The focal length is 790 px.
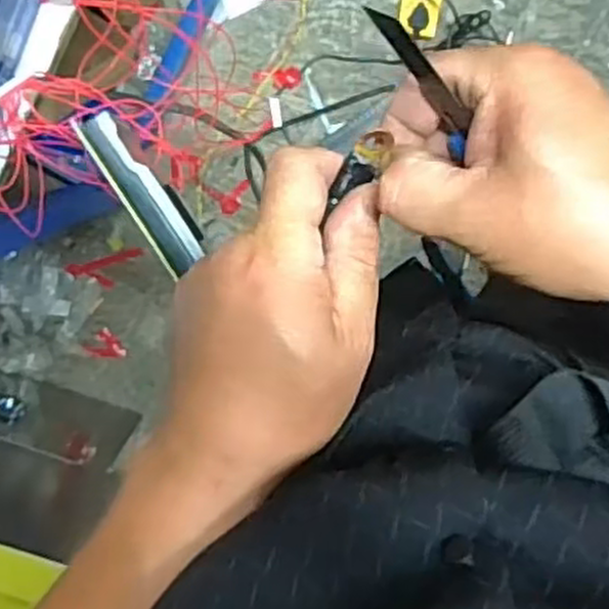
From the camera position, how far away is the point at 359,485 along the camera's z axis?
11.27 inches

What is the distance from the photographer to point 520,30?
1279 mm

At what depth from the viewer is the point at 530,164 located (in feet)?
0.90

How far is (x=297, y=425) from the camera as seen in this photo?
1.048 ft

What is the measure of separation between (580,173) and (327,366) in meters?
0.12

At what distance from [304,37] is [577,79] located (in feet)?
3.60

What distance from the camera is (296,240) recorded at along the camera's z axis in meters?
0.31

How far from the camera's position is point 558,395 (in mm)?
302

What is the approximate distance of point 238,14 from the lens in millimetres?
1302

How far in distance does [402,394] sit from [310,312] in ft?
0.18

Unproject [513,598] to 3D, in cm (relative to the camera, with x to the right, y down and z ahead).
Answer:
(6.0, 8.5, 24.9)

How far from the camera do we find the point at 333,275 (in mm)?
323

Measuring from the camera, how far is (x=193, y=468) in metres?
0.32

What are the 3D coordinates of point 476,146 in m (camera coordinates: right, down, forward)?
(0.064, -0.060, 0.298)

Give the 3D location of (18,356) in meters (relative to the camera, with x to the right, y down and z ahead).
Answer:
(-0.526, 0.093, 1.429)
